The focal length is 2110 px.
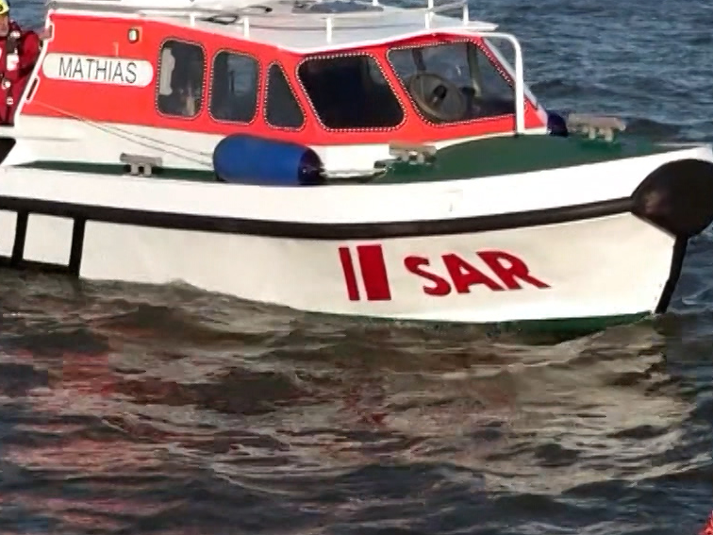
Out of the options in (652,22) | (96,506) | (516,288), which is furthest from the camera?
(652,22)

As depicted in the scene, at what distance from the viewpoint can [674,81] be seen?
2806 centimetres

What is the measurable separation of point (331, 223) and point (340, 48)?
1357 millimetres

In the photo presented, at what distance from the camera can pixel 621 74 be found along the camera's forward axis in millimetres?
28682

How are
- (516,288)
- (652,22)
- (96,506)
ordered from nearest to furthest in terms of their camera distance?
1. (96,506)
2. (516,288)
3. (652,22)

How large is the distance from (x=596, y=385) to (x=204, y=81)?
3.68 metres

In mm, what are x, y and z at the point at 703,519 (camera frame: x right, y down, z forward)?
(1892, 1375, 11477)

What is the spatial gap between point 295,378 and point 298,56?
2325mm

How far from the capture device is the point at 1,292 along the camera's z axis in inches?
623

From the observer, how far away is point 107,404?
13.5m

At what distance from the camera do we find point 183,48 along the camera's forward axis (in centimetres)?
1532

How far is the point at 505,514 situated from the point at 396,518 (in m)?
0.60

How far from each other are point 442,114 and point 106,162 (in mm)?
2579

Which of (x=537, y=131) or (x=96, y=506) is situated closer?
(x=96, y=506)

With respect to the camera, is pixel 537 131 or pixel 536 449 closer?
pixel 536 449

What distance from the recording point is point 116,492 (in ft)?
39.1

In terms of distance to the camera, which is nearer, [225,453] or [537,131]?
[225,453]

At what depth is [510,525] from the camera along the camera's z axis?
11.4 metres

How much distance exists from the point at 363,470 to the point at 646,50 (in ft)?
66.1

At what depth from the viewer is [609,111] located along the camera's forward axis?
82.6 feet

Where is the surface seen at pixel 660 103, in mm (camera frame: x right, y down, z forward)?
(3773, -2037, 26110)

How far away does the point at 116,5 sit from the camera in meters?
15.7

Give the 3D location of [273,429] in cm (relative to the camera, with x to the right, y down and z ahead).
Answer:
(-50, 99, 1299)
